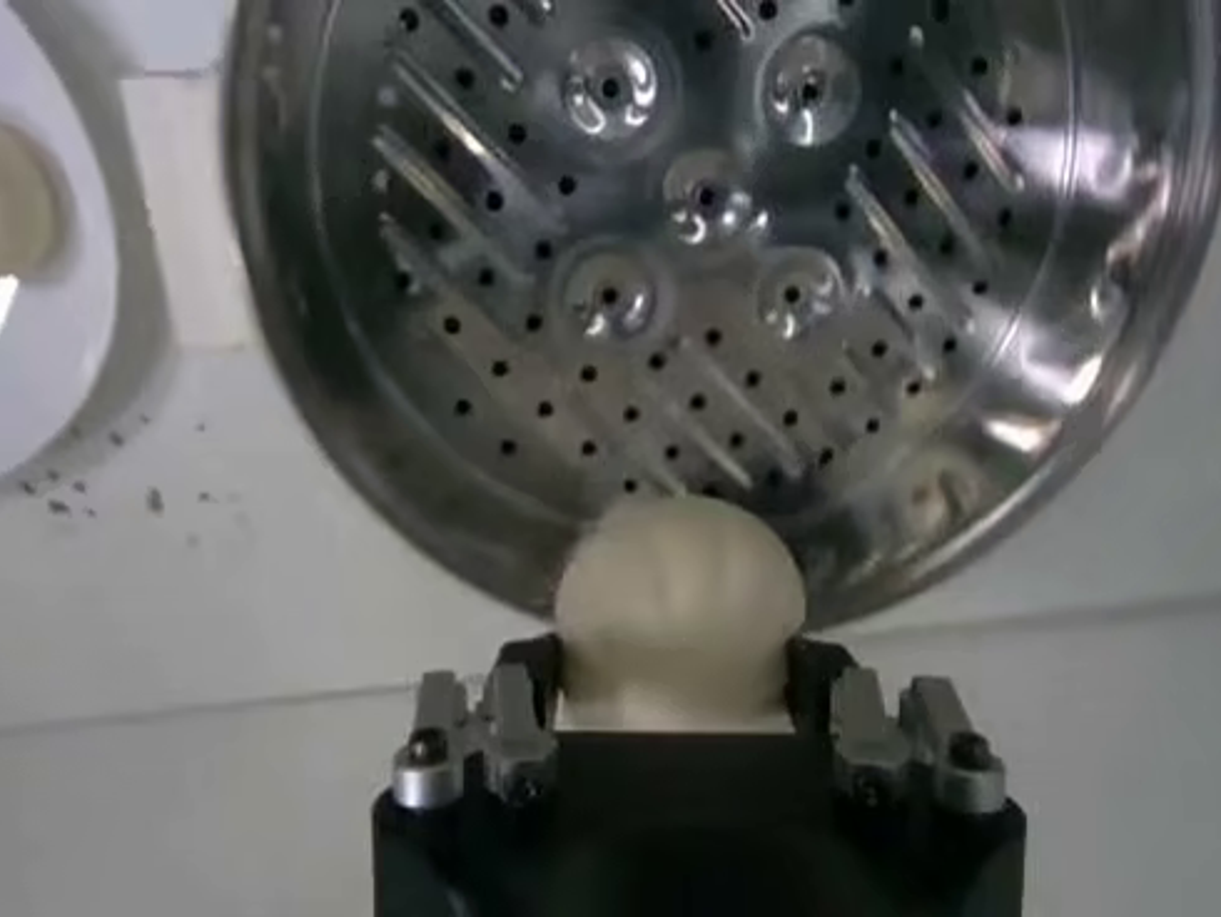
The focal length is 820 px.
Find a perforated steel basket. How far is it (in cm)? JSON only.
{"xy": [763, 252], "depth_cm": 31.4}
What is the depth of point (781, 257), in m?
0.315
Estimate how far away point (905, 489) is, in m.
0.330
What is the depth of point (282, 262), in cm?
24.5
